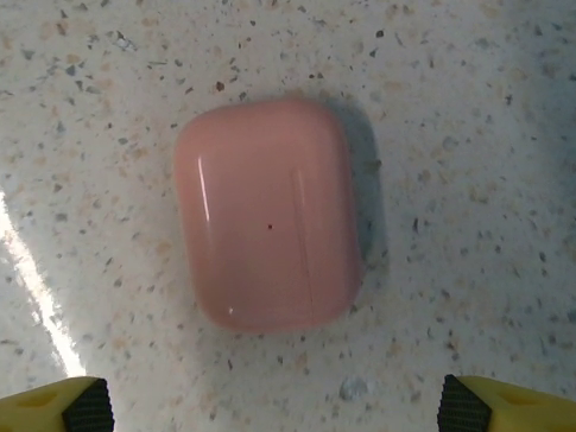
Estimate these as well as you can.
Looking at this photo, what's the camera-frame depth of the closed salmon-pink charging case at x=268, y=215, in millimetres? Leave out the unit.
112
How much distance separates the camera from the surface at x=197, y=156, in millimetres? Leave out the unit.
111
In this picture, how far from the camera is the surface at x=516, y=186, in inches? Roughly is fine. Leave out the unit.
5
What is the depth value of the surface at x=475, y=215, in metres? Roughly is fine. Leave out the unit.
0.14
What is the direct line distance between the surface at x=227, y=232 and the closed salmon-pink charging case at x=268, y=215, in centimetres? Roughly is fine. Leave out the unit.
1
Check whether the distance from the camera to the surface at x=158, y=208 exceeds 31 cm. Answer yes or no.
No
